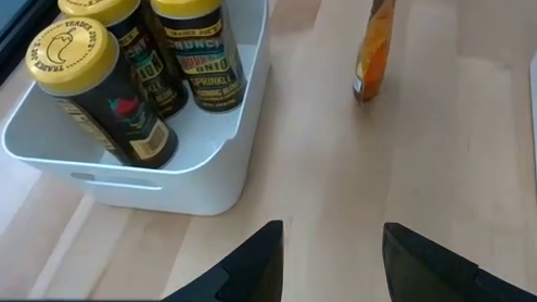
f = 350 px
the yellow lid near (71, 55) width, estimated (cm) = 4.6
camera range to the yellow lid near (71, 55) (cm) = 19.2
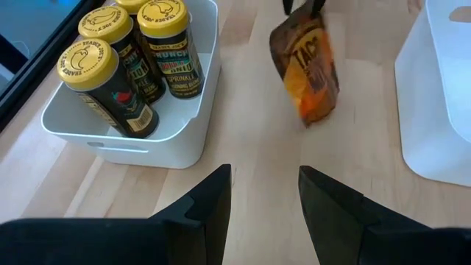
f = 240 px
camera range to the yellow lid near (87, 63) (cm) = 19.6
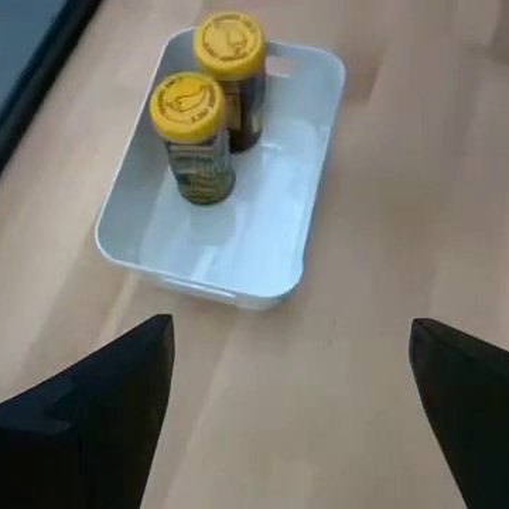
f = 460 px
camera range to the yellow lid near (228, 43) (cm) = 30.7
